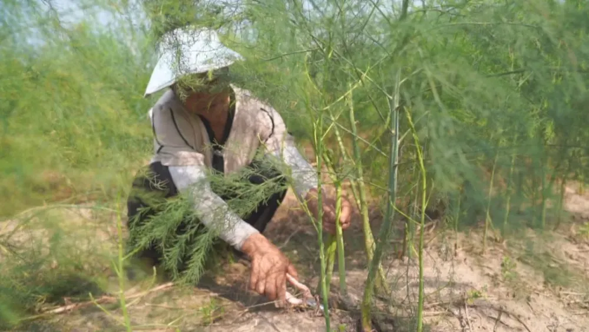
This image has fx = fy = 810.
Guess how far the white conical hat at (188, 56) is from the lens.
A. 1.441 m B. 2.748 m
B

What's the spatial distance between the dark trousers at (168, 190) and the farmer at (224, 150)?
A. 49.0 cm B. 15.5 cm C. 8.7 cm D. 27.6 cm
D

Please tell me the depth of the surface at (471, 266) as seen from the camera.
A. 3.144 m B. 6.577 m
A

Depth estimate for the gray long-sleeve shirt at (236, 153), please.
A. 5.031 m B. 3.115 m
B

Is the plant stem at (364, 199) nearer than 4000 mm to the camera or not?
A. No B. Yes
B

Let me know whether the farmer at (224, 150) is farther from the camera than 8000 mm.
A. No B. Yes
A

